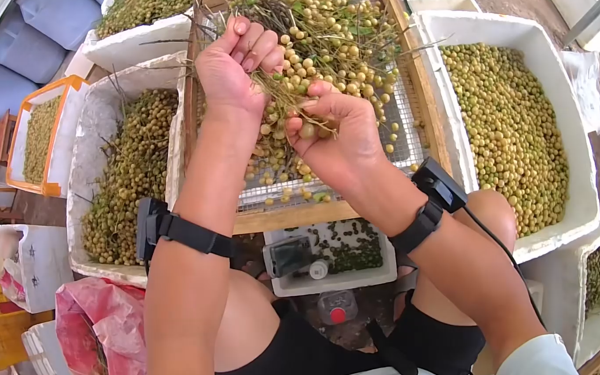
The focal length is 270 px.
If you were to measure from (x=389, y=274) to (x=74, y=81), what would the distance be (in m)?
1.115

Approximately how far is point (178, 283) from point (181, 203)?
7.6 centimetres

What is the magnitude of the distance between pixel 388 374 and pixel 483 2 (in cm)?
132.4

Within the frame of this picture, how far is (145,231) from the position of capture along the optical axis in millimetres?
245

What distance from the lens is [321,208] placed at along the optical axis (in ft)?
1.413

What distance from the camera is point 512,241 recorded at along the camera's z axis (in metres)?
0.277

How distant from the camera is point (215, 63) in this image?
245 mm

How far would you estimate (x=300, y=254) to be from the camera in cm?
74.5

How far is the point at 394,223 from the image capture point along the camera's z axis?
26.1 centimetres

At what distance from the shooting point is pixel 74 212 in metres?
0.560

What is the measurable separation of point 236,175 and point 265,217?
0.182 m

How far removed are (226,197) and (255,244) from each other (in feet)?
1.700

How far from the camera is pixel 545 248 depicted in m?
0.373

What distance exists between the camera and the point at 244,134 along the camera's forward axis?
0.270 m

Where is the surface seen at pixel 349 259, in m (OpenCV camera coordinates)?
(0.134, 0.196, 0.708)

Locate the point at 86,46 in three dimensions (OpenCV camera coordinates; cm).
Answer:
(-77.9, -51.0, 64.5)

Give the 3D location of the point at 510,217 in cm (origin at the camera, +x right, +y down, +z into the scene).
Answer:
(28.3, 4.1, 28.1)
